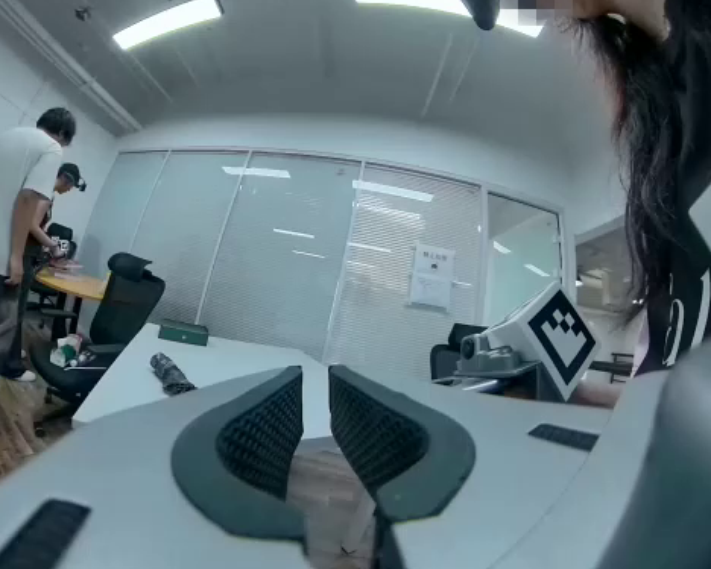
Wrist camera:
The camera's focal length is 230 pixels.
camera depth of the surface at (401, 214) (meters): 1.8
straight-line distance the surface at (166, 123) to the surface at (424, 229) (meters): 3.1
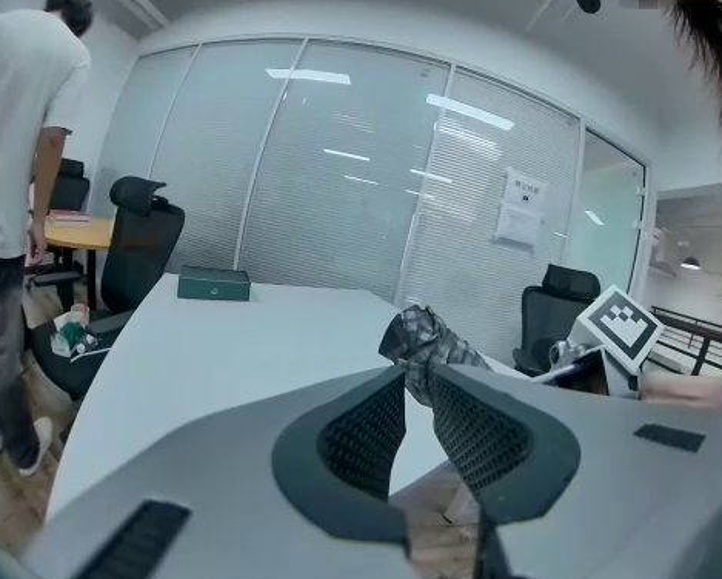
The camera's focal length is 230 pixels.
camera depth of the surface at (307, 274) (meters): 1.4
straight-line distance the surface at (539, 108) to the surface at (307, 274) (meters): 1.9
